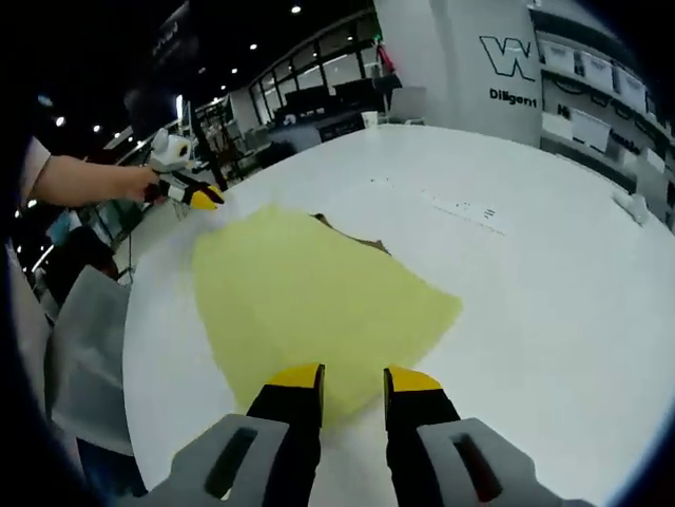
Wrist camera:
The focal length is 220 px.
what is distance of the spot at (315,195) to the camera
Its depth is about 0.418 m.
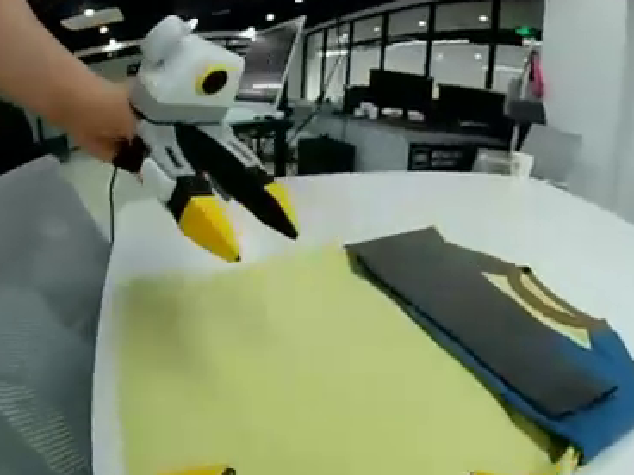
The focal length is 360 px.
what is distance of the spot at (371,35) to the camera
Its depth is about 5.260 m.
